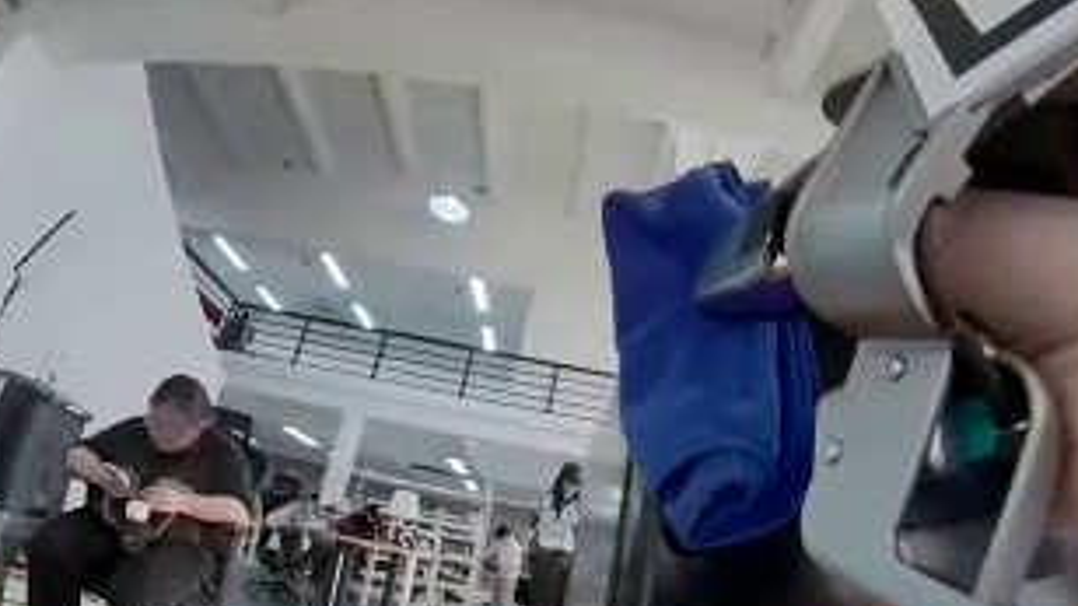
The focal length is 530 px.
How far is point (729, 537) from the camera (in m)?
0.18
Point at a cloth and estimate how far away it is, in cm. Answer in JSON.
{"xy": [708, 404], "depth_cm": 17.6}
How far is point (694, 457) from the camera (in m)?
0.17
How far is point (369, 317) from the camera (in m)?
5.71
